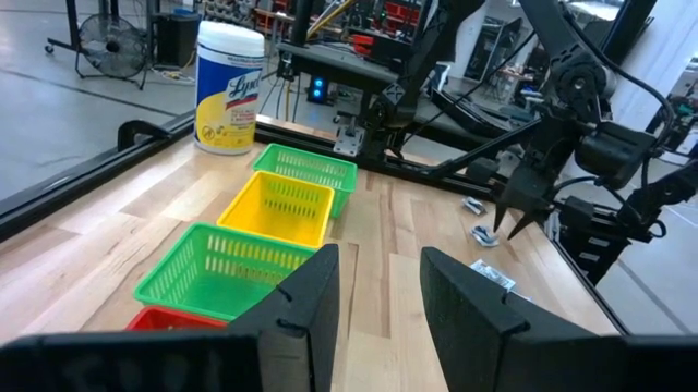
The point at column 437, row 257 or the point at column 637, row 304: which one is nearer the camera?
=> The point at column 437, row 257
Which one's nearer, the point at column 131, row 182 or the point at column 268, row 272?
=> The point at column 268, row 272
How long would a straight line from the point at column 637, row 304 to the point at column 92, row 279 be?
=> 2.810 meters
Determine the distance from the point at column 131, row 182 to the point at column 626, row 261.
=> 3.270 meters
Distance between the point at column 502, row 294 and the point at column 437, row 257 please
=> 0.025 meters
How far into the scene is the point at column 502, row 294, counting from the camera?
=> 0.073 meters
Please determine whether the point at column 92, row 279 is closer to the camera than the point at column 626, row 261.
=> Yes
